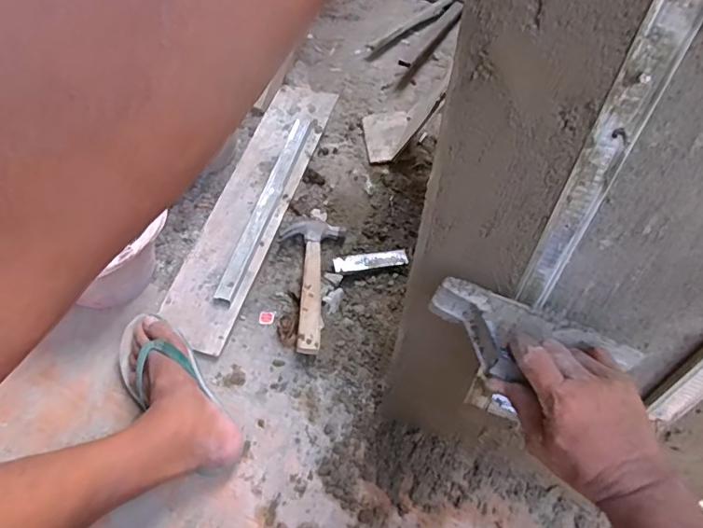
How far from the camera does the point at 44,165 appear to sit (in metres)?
0.140

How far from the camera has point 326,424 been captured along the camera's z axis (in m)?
0.795

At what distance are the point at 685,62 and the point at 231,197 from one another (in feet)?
2.622

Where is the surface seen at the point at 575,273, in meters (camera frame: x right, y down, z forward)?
(0.207, 0.009, 0.479)

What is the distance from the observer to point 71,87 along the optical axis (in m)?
0.136

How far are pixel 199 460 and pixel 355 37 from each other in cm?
116.9

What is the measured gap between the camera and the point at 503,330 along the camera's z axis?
49.6 cm

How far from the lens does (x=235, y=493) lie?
72.9 cm

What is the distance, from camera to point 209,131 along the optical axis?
0.168 meters

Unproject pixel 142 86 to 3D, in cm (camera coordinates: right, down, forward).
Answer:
(-5.7, -4.8, 14.1)

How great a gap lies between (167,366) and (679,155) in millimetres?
652

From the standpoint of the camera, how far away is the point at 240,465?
0.754m

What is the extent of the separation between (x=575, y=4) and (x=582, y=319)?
0.303m

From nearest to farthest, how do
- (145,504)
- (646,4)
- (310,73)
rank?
(646,4)
(145,504)
(310,73)

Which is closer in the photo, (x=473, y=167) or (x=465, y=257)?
(x=473, y=167)

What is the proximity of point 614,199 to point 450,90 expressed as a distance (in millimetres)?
156

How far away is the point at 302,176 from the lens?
3.301ft

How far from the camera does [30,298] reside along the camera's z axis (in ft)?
0.521

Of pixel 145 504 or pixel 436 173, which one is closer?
pixel 436 173

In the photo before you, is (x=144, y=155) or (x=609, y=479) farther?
(x=609, y=479)

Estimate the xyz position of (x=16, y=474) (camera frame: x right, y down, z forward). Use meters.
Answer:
(-0.359, 0.225, 0.554)

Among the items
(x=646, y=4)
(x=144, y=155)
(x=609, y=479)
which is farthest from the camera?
(x=609, y=479)

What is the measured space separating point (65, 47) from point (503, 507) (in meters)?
0.785
